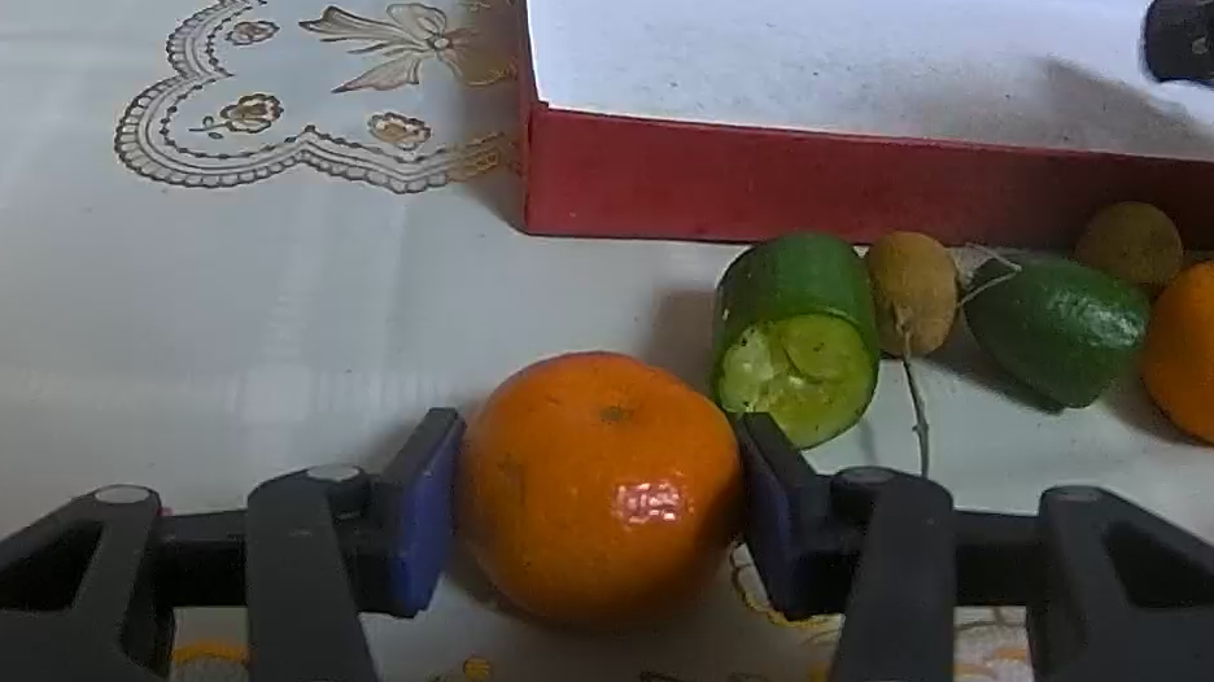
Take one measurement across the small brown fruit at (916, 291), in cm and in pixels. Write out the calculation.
True size ≈ 2.7 cm
Edge pixels: (904, 232), (930, 353)
Size in the image = √((930 − 904)² + (353 − 232)²) = 124 px
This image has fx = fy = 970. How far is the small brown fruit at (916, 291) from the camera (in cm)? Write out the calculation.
Depth = focal length × true size ÷ size in the image = 970 × 2.7 ÷ 124 = 21.1 cm
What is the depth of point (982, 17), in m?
0.37
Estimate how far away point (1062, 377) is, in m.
0.18
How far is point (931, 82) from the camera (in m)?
0.32
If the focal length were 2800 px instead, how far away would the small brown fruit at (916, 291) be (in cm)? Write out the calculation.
Depth = focal length × true size ÷ size in the image = 2800 × 2.7 ÷ 124 = 61.0 cm
